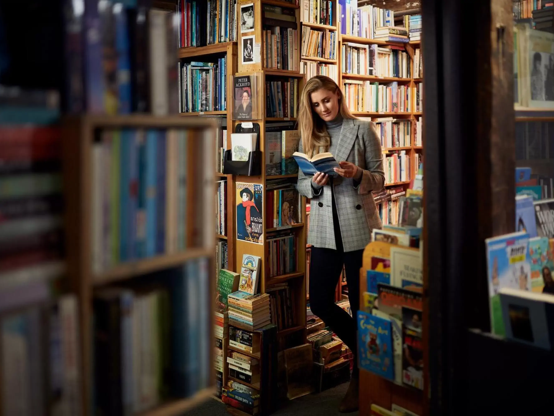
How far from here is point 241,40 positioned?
127 inches

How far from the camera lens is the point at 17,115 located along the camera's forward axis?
1.04 meters

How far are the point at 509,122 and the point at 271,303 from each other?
1933mm

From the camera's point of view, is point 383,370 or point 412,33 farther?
point 412,33

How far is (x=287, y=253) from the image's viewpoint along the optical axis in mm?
3394

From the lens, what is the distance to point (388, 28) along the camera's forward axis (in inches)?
192

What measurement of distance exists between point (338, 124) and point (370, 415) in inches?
63.7

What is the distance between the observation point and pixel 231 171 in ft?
10.7

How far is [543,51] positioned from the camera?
2.10 metres

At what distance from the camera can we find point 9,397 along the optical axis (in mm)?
1018

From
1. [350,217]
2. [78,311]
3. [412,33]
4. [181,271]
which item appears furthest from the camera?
[412,33]

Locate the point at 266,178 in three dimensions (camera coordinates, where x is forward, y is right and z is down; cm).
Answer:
(320, -6, -17)

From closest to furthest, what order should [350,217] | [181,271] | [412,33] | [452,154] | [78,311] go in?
1. [78,311]
2. [181,271]
3. [452,154]
4. [350,217]
5. [412,33]

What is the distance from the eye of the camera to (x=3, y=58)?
1140 millimetres

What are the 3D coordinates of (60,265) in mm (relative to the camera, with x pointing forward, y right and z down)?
(1113, -433, 114)

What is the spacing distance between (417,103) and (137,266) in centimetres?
465

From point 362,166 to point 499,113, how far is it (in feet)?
4.49

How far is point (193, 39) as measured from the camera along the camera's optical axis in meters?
3.60

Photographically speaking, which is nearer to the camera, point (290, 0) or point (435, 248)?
point (435, 248)

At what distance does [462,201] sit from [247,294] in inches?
68.6

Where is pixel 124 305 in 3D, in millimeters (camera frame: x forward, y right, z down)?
(1181, -323, 206)

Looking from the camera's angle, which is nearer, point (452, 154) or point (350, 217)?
point (452, 154)

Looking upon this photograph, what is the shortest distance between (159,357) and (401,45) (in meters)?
4.55
